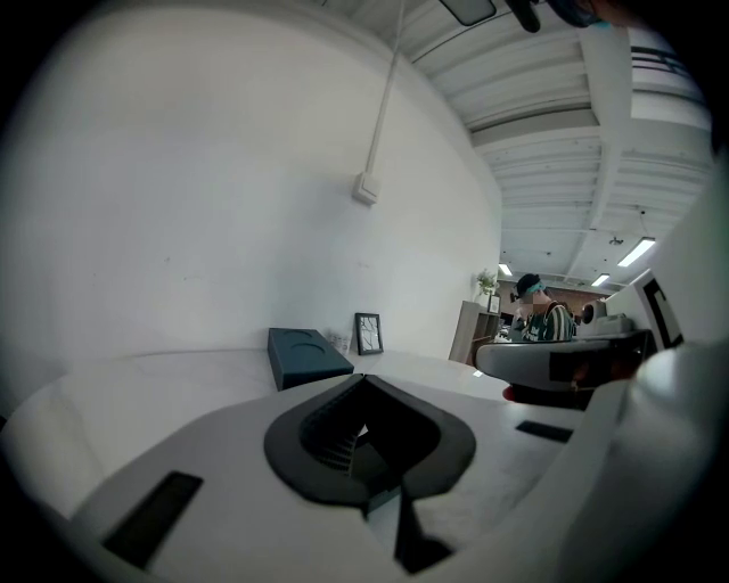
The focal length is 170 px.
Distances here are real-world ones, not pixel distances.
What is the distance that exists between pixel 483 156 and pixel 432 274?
1.46 metres

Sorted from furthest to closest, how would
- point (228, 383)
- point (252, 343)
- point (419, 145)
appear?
point (419, 145) > point (252, 343) > point (228, 383)

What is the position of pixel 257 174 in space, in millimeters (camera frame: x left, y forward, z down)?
(279, 363, -312)

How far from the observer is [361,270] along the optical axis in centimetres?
60.0

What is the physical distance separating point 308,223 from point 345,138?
0.35 m

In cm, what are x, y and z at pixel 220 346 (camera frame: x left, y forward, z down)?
(38.4, 37.5, 14.7)

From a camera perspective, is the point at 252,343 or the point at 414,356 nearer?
the point at 252,343

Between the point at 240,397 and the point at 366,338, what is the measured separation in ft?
1.40

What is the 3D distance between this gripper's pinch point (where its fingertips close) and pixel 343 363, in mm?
269

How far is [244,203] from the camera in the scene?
36.2cm

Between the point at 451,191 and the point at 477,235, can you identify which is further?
the point at 477,235

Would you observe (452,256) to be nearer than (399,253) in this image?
No

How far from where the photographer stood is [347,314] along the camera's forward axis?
0.60 metres

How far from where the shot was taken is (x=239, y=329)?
1.322 ft

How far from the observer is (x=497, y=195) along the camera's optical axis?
144.3cm

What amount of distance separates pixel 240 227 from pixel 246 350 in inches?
13.11

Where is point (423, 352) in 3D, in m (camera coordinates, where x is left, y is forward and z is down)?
(-0.339, 0.917, 0.342)

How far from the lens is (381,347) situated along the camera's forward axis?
0.64m

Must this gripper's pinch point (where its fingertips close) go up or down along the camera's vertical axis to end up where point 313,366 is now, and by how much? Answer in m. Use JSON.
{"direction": "down", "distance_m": 0.093}

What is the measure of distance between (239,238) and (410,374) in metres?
0.63

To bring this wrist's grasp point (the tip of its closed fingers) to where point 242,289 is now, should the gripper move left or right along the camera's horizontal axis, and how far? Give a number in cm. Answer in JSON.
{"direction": "left", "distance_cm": 32.3}

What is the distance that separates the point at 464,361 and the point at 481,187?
140.4 cm

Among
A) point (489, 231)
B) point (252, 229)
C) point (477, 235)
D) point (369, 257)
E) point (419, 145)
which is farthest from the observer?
point (489, 231)

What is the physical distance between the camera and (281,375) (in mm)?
270

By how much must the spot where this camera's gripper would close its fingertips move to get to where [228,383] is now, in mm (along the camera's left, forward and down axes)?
(287, 169, 136)

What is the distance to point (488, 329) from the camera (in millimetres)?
1271

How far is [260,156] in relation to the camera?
35.4 cm
